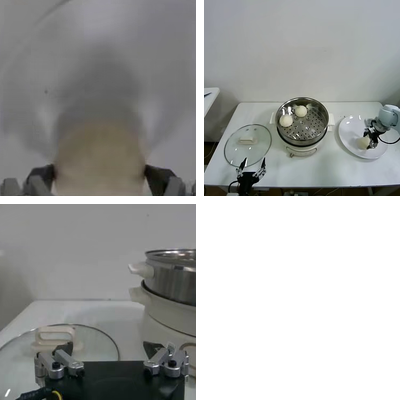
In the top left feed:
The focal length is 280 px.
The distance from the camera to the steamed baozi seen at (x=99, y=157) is 9.2in.
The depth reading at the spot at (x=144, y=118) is 9.8in.
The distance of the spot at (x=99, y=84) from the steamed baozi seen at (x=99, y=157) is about 2.5in.
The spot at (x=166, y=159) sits 9.8in from the camera.
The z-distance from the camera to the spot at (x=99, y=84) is 9.5in.
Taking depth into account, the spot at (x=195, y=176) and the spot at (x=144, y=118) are 2.8in apart.
